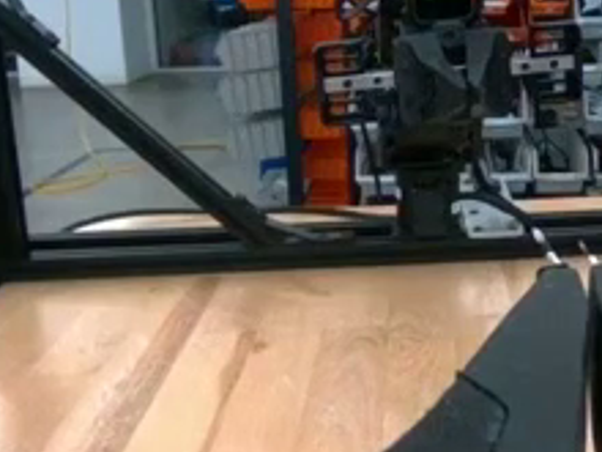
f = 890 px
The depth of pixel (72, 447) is 53.0cm.
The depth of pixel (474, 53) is 57.1cm.
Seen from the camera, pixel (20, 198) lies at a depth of 79.6cm.
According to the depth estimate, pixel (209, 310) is 70.1cm from the camera.
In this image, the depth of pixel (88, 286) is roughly 77.1cm.
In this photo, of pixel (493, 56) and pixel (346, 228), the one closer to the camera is pixel (493, 56).
